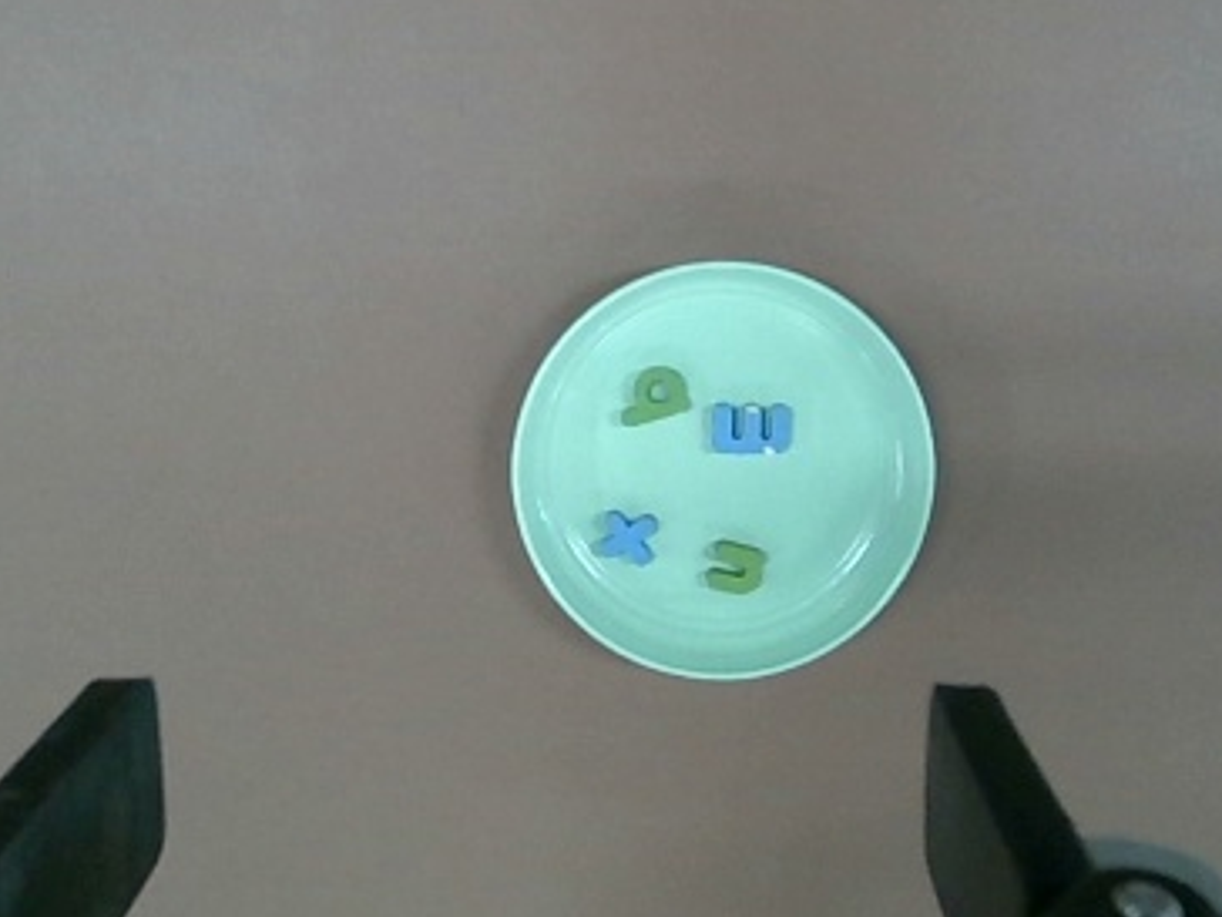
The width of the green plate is 20 centimeters.
